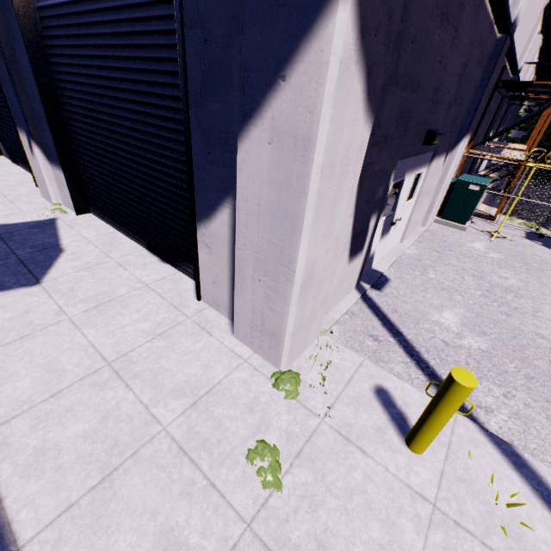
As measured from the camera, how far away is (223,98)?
2.91 meters

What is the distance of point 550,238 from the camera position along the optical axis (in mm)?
9711

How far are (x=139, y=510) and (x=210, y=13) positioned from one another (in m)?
4.58

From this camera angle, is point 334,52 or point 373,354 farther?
point 373,354

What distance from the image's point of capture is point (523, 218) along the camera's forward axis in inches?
454

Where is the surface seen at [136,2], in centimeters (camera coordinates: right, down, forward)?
(-180, -353, 356)

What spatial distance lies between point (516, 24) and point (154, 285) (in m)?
10.7

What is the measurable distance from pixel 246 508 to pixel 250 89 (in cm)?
373

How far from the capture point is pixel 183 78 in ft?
10.1

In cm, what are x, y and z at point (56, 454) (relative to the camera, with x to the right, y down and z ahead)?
(-214, 174, 269)

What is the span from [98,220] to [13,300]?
129 inches

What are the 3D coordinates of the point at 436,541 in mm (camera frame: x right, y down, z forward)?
(1406, 2325, 2412)

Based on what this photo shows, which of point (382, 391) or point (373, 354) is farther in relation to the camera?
point (373, 354)

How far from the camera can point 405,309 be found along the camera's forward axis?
5.43 metres

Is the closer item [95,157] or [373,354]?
[373,354]

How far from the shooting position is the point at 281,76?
7.23 feet

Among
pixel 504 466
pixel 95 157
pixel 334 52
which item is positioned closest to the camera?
pixel 334 52

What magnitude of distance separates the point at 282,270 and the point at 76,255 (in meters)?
4.96

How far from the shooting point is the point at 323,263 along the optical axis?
327cm

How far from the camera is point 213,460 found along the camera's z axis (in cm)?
277

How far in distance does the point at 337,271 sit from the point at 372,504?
9.48 ft

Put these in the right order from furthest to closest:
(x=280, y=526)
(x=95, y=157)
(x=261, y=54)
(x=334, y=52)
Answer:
1. (x=95, y=157)
2. (x=280, y=526)
3. (x=261, y=54)
4. (x=334, y=52)

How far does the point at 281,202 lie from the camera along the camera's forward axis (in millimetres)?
2680
